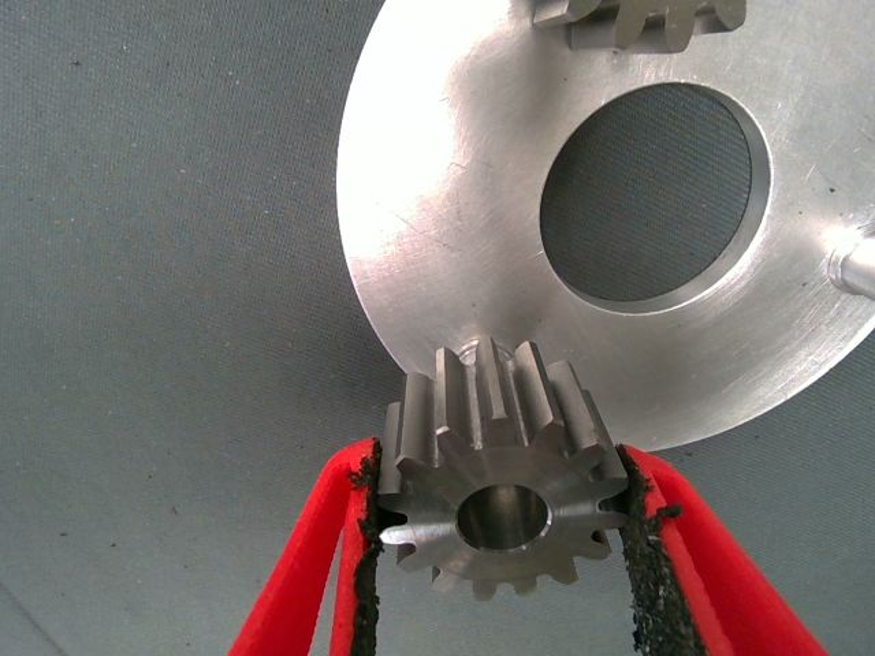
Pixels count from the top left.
What's the depth of the gear @ column 502, row 470 in this frame? (in cm)
8.1 cm.
How wide does the hand have to open to take the gear @ column 502, row 470? (in cm)
3.8 cm.
What is the distance between the camera and the silver disc @ column 466, row 103? (in cm)
10.4 cm.
